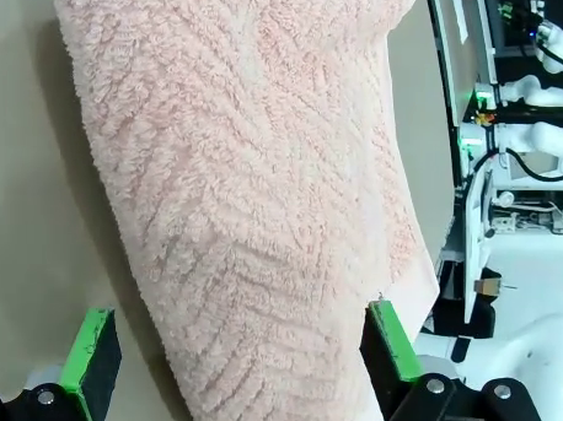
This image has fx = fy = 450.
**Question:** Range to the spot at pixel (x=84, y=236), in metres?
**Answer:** About 0.147 m from the camera.

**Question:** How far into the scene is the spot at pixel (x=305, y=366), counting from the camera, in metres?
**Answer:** Maybe 0.158 m.

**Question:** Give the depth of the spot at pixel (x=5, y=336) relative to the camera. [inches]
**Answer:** Roughly 4.7 in from the viewpoint.

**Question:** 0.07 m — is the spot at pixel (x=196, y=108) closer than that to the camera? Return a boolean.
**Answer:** False

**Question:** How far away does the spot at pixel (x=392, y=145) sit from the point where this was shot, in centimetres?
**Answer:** Maybe 26.5 cm.

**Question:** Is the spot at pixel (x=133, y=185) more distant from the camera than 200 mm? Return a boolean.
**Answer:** False

